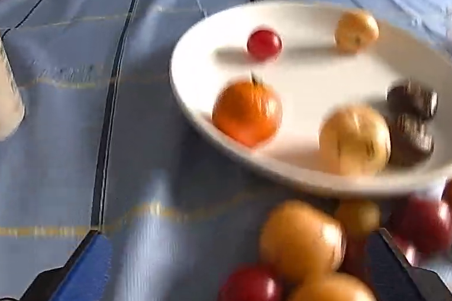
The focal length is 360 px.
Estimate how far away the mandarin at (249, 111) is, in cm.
22.8
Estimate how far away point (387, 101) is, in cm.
29.6
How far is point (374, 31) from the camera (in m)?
0.33
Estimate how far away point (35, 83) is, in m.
0.31
